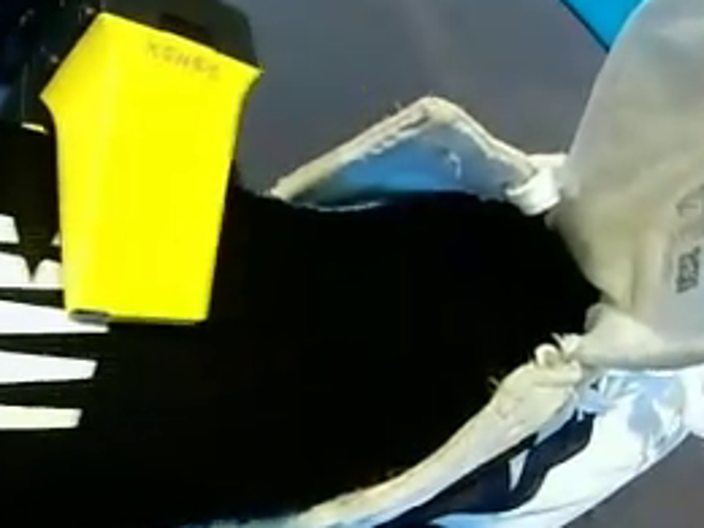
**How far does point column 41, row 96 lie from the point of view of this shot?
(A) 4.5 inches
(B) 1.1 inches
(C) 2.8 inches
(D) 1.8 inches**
(C)

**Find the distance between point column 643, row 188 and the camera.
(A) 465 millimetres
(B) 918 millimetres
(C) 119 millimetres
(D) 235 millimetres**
(C)

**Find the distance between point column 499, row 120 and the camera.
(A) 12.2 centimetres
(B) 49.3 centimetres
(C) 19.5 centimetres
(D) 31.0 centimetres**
(D)

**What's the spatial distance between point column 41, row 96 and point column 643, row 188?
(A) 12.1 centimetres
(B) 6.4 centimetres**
(A)

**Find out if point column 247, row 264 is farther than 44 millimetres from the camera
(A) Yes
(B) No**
(A)

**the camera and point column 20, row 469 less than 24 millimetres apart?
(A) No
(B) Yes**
(A)

